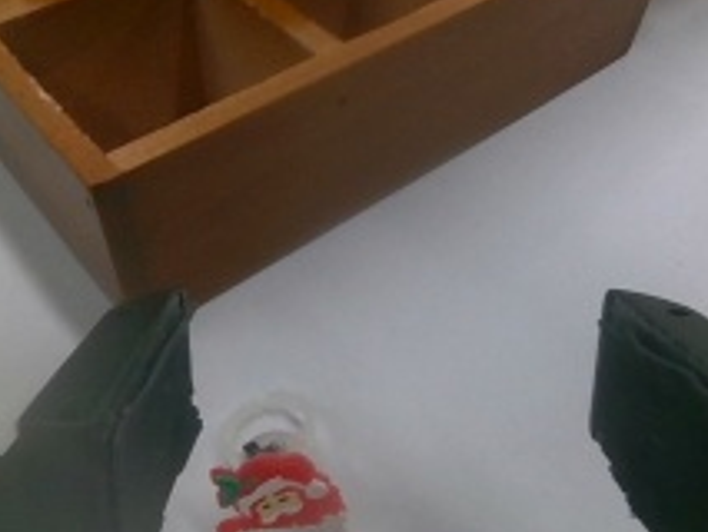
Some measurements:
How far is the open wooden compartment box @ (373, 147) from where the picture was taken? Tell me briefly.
186 mm from the camera.
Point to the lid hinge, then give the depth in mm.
I don't see the lid hinge anywhere in the frame.
